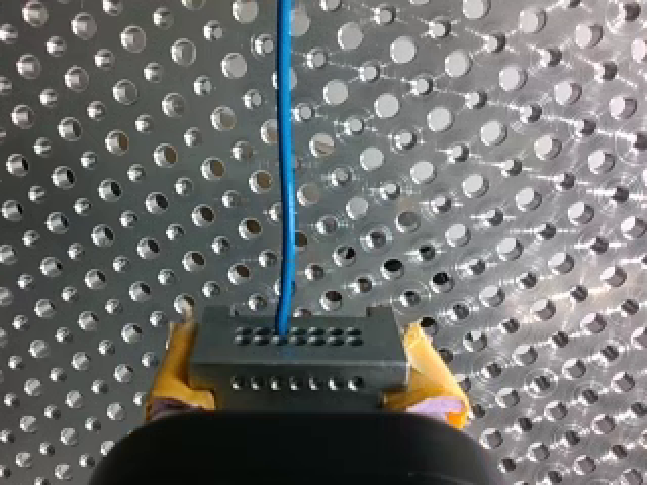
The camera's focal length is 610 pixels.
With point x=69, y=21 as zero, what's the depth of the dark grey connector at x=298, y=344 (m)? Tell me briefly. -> Looks like -0.115 m.
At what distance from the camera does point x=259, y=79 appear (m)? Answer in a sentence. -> The depth is 0.233 m.
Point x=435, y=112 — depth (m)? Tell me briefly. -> Roughly 0.230 m.
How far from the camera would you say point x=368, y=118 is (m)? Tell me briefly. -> Looks like 0.233 m.
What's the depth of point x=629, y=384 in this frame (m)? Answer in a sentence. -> It's 0.251 m away.
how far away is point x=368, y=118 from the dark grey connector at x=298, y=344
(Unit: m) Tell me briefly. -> Looks like 0.136 m.
